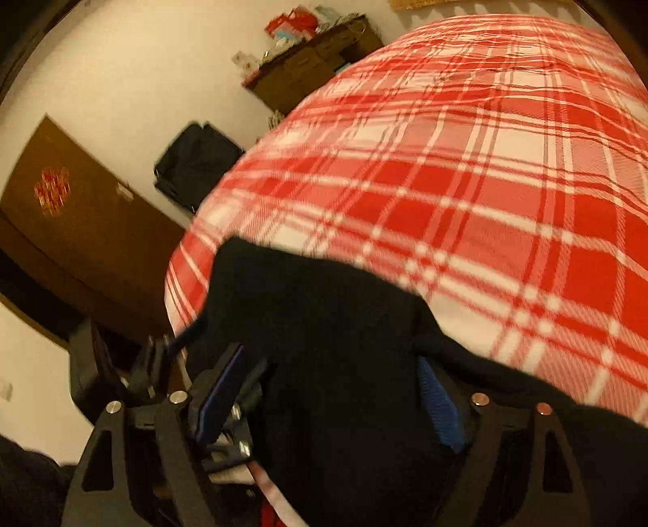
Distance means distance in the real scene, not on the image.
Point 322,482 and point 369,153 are 26 centimeters apart.
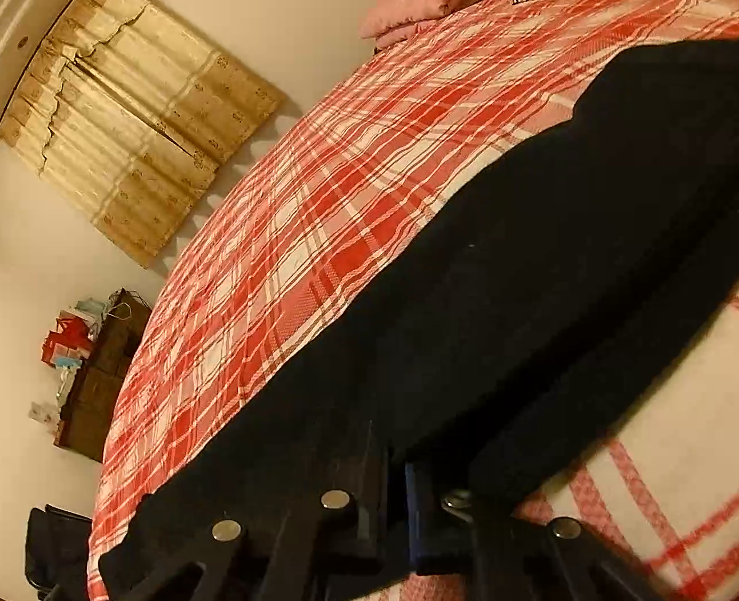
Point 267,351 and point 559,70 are 35 centimeters apart.
